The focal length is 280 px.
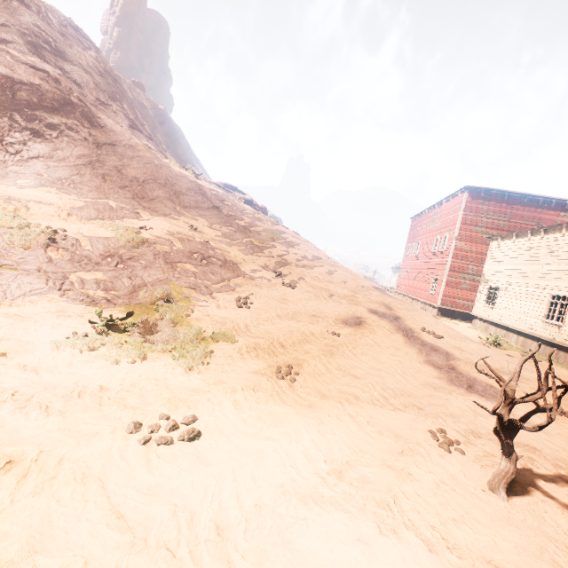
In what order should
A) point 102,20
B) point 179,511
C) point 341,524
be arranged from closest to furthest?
point 179,511 < point 341,524 < point 102,20

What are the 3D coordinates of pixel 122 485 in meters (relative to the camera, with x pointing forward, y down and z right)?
(2.72, 1.94, -1.55)

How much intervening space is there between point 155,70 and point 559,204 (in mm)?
86270

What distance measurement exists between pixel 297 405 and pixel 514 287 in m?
20.0

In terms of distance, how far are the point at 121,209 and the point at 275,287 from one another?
298 inches

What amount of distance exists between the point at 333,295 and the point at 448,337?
4.68 m

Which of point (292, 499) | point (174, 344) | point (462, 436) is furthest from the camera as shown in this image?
point (174, 344)

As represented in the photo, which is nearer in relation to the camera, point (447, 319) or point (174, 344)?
point (174, 344)

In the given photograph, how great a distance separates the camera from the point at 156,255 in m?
9.93

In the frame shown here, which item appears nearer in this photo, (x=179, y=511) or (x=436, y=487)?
(x=179, y=511)

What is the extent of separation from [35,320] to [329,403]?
20.7 ft

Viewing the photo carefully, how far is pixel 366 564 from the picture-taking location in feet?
8.04

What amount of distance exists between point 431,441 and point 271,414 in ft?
8.59

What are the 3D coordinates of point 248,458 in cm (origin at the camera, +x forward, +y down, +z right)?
(341, 209, -42)

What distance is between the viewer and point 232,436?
148 inches

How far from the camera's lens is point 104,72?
2900 cm

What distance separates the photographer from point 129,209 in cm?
1262

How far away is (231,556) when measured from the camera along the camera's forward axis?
7.55 ft

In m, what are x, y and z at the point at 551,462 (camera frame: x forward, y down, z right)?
(4.62, 2.91, 4.35)

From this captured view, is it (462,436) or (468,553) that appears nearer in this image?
(468,553)

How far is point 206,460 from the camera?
328 centimetres

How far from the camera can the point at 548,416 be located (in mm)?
3139

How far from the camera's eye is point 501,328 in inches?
746
